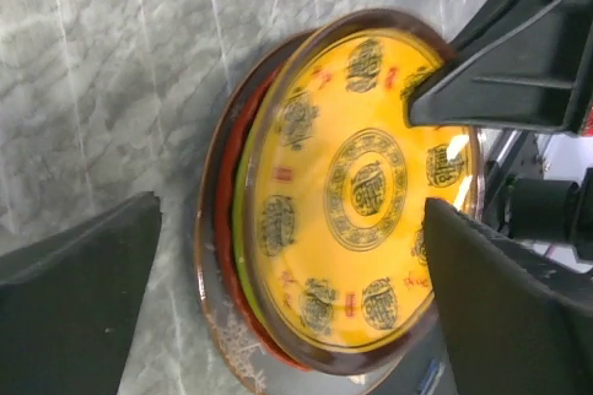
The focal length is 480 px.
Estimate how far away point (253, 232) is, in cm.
16.2
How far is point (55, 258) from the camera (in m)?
0.091
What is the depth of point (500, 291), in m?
0.088
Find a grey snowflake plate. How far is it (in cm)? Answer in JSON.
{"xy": [289, 388], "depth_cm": 23.8}
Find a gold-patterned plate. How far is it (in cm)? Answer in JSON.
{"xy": [338, 177], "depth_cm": 20.1}
